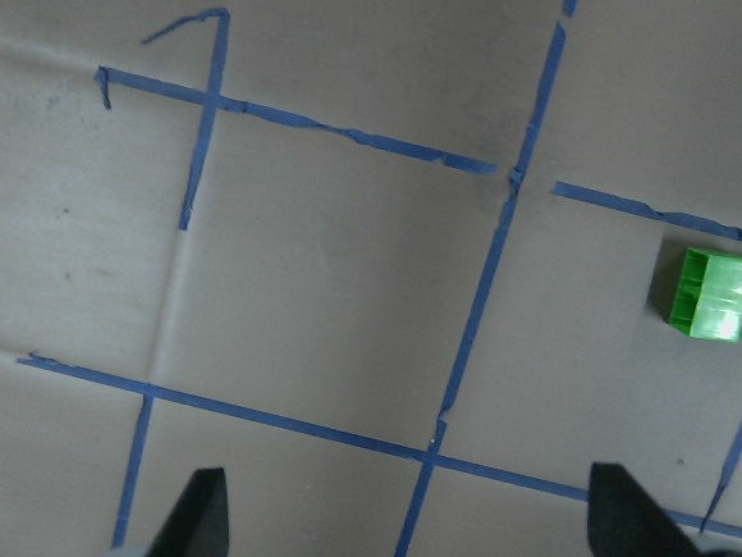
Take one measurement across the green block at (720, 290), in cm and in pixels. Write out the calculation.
Actual size ≈ 6.4 cm
Edges: (713, 339), (727, 254)
Apparent size = √((727 − 713)² + (339 − 254)²) = 86 px
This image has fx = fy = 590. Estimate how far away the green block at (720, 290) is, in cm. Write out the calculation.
Distance = focal length × actual size / apparent size = 590 × 6.4 / 86 = 43.9 cm
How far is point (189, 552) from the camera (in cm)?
11.5
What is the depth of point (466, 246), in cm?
46.5
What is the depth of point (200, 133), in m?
0.454
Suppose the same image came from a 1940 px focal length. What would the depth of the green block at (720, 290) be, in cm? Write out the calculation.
Distance = focal length × actual size / apparent size = 1940 × 6.4 / 86 = 144.4 cm
